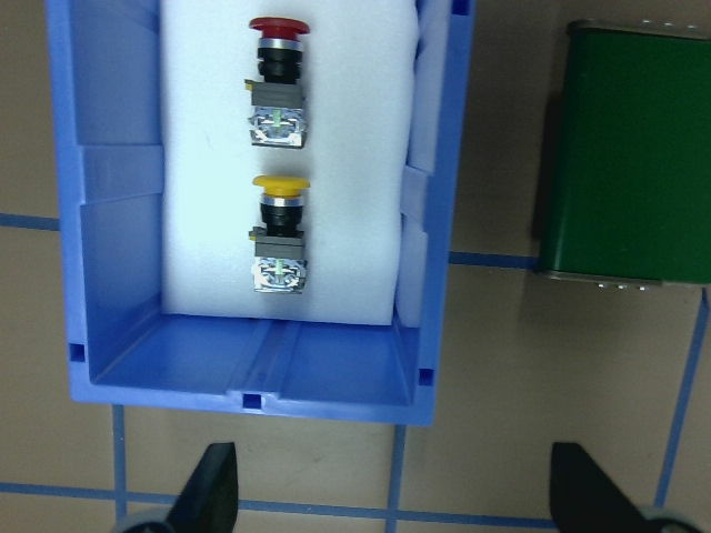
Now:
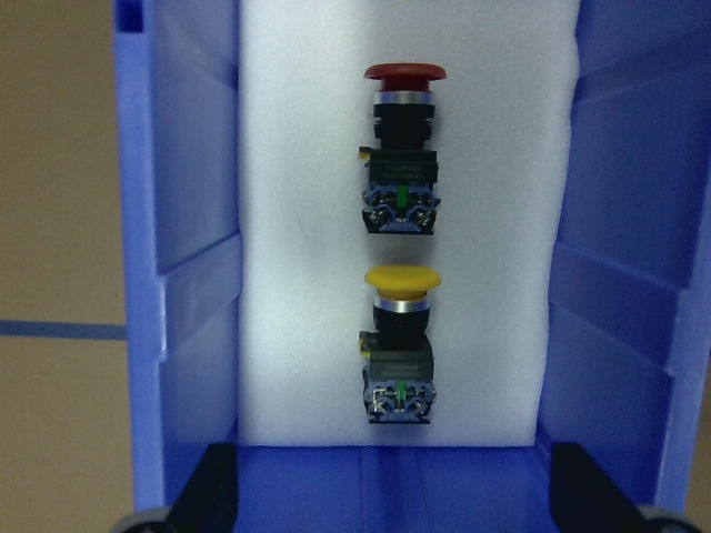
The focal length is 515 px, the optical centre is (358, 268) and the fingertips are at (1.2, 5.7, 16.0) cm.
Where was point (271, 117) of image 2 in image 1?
[184, 55]
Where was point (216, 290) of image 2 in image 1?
[135, 176]
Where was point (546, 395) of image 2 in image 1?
[399, 287]
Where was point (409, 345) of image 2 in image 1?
[286, 234]
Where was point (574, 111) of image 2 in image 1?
[416, 64]
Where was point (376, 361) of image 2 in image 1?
[260, 243]
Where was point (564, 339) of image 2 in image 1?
[412, 243]
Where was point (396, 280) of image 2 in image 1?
[275, 182]
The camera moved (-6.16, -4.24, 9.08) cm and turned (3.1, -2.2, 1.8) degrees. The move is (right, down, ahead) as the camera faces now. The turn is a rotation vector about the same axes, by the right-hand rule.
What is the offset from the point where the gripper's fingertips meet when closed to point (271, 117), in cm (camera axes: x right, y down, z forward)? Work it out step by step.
Same point in image 1: (184, 55)
Lens distortion: small
Without the rotation = (184, 55) rotated by (-3.1, 2.2, -1.8) degrees = (203, 94)
Disparity in x = 203 − 271 = -68 px
Pixels from centre = 203 − 358 = -155 px
Depth = (focal length × move right − pixels from centre × move ahead) / disparity = (515 × (-6.16) − (-155) × 9.08) / (-68) = (-3172.4 − (-1407.4)) / (-68) = -1765 / (-68) = 26.0 cm
Right of the camera = (x − centre x) × depth / focal length = (271 − 358) × 26.0 / 515 = -4.4 cm
Down from the camera = (y − centre y) × depth / focal length = (117 − 268) × 26.0 / 515 = -7.6 cm
Offset = (right, down, depth) − fingertips = (-4.4, -7.6, 26.0) − (1.2, 5.7, 16.0) = (-5.6, -13.3, 10.0) cm
Between the fingers? no
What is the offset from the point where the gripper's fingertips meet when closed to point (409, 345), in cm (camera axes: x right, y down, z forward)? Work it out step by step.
Same point in image 1: (286, 234)
Lens distortion: small
Without the rotation = (286, 234) rotated by (-3.1, 2.2, -1.8) degrees = (306, 264)
Disparity in x = 306 − 409 = -103 px
Pixels from centre = 306 − 358 = -52 px
Depth = (focal length × move right − pixels from centre × move ahead) / disparity = (515 × (-6.16) − (-52) × 9.08) / (-103) = (-3172.4 − (-472.16)) / (-103) = -2700.24 / (-103) = 26.2 cm
Right of the camera = (x − centre x) × depth / focal length = (409 − 358) × 26.2 / 515 = 2.6 cm
Down from the camera = (y − centre y) × depth / focal length = (345 − 268) × 26.2 / 515 = 3.9 cm
Offset = (right, down, depth) − fingertips = (2.6, 3.9, 26.2) − (1.2, 5.7, 16.0) = (1.4, -1.8, 10.2) cm
Between the fingers? no
